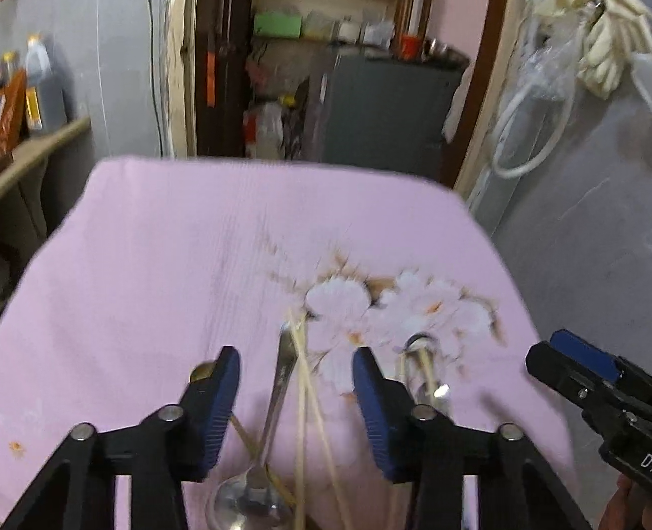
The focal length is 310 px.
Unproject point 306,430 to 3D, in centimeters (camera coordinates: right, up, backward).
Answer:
(-0.9, -9.4, -15.8)

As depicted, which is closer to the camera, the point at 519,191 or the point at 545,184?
the point at 545,184

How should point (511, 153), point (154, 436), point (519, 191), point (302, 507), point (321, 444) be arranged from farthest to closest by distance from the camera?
1. point (519, 191)
2. point (511, 153)
3. point (321, 444)
4. point (302, 507)
5. point (154, 436)

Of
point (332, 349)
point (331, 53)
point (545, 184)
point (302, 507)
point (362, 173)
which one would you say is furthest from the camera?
point (331, 53)

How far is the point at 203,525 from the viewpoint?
10.5 cm

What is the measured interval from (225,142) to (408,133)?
0.807m

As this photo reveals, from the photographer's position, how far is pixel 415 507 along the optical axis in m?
0.047

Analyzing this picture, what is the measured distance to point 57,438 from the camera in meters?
0.110

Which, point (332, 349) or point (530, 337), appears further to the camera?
point (530, 337)

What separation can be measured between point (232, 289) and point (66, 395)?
147mm

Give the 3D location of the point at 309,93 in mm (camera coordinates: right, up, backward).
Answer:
(-57, 757, -1212)

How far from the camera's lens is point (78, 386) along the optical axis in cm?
14.0

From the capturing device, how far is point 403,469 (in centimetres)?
6.3

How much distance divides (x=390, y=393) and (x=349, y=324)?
0.447 ft

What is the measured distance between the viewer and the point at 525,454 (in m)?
0.056

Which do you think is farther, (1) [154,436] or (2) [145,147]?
(2) [145,147]

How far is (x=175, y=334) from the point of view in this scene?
18.7cm

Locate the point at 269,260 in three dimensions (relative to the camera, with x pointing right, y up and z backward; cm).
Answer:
(-4.7, 0.4, -25.5)

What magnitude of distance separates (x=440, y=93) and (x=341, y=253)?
3.016 ft

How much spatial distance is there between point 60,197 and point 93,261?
694mm

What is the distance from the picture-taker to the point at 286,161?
5.149ft

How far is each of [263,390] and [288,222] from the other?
170 millimetres

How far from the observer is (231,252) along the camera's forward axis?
9.97 inches
